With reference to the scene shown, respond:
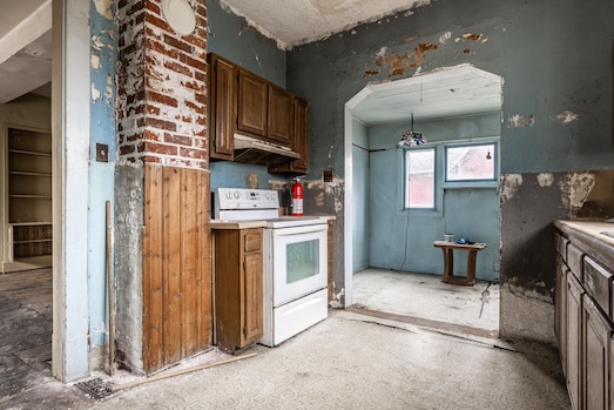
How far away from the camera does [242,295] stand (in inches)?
94.6

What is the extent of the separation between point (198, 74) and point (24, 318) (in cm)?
276

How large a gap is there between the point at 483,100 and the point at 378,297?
3155 millimetres

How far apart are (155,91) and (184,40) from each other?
480mm

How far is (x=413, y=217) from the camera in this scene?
5.78 m

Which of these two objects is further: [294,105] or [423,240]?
[423,240]

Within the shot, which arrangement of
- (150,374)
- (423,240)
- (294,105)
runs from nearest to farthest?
(150,374) → (294,105) → (423,240)

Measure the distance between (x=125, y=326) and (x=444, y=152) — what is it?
516 centimetres

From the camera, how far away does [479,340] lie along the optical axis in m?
2.63

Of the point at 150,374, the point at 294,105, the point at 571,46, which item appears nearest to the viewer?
the point at 150,374

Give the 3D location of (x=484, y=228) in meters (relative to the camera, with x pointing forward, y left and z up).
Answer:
(5.17, -2.79, -0.37)

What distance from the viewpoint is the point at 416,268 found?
5702 millimetres

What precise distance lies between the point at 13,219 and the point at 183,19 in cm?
563

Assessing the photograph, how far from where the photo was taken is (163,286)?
7.20ft

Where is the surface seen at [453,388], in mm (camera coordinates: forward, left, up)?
(1931, -865, -1078)

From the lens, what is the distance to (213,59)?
267 cm

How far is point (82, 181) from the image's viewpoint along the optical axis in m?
2.07

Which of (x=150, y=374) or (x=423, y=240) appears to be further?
(x=423, y=240)

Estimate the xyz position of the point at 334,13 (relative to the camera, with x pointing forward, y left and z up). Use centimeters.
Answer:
(329, -27, 187)

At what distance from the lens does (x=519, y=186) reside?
266 cm

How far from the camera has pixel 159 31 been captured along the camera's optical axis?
220 cm

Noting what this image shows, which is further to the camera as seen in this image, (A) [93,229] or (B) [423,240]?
(B) [423,240]

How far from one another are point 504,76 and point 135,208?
2.98 metres
